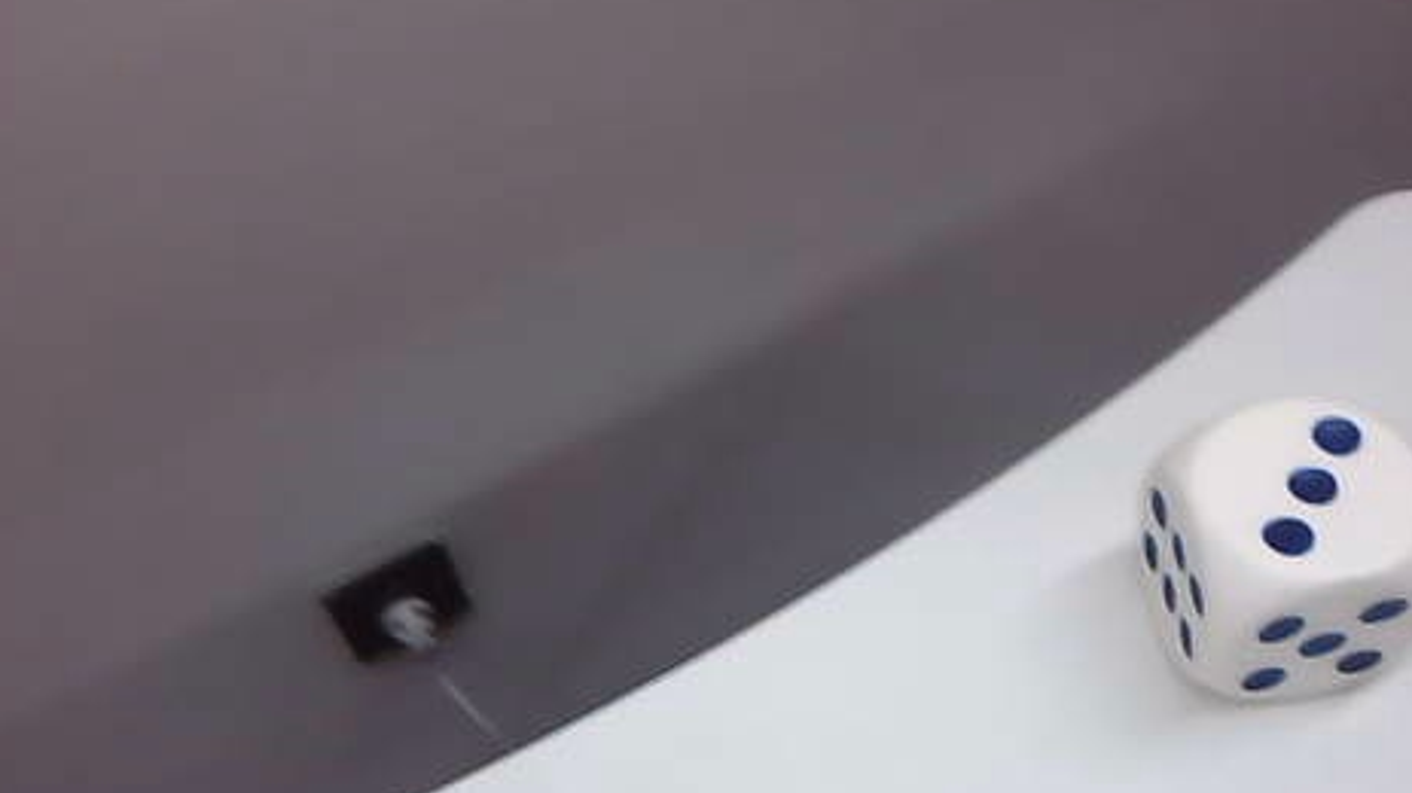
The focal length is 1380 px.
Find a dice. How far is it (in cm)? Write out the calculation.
Location: (1285, 556)
Edges: (1286, 401), (1286, 696)
Size in pixels = 696 - 401 = 295 px
Physical size ≈ 10.5 cm
Distance from the camera = focal length × physical size / size in pixels = 1380 × 10.5 / 295 = 49.1 cm
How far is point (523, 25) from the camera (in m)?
0.71
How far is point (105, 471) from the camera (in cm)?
75.6
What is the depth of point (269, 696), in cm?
95.6
